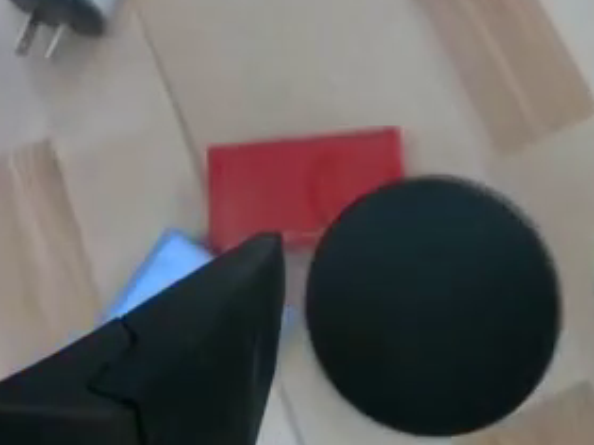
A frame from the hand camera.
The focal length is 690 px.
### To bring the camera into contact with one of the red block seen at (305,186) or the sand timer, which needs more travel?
the red block

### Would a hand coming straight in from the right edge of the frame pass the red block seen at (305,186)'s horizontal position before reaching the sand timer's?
no

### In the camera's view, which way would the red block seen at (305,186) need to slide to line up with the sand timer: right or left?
right

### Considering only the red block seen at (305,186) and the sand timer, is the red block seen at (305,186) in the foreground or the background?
the background

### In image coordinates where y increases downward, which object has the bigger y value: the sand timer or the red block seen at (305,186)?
the sand timer

